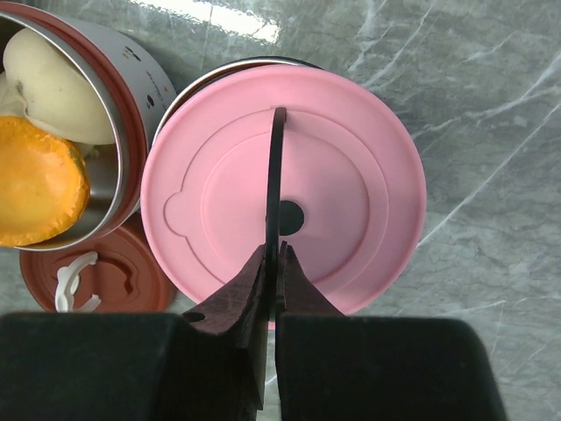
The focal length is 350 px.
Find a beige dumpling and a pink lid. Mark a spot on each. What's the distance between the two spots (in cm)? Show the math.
Beige dumpling: at (61, 101), depth: about 14.0 cm
Pink lid: at (353, 175), depth: about 15.4 cm
Gap across the image: about 12.6 cm
Depth gap = 15.4 - 14.0 = 1.4 cm
Total distance = sqrt(gap across the image^2 + depth gap^2) = sqrt(12.6^2 + 1.4^2) = 12.7 cm
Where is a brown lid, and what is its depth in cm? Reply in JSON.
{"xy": [127, 278], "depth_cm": 25.3}
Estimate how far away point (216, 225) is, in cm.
16.2
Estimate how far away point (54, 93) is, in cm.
13.9
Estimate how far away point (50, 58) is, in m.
0.137
